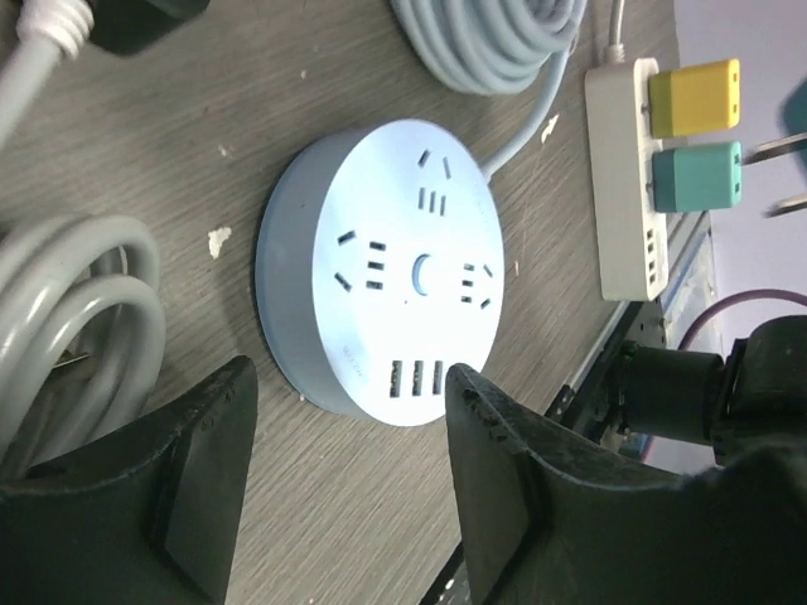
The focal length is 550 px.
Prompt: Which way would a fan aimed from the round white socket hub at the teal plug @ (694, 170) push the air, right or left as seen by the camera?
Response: right

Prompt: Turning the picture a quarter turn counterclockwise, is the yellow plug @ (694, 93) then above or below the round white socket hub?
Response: above

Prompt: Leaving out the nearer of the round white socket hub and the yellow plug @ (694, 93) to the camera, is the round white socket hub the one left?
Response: no

